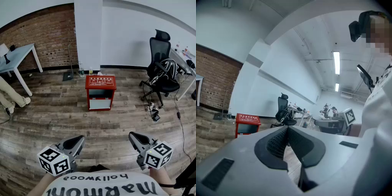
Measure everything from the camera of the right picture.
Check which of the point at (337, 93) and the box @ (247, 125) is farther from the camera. the point at (337, 93)
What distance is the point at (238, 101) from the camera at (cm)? 102.9 cm
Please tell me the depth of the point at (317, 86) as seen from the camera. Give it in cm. 461.7 cm
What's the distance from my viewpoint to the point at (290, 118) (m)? 1.683 m
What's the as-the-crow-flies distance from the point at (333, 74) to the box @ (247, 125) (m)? 4.425 m
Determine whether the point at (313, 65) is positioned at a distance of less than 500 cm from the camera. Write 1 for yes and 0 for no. 1
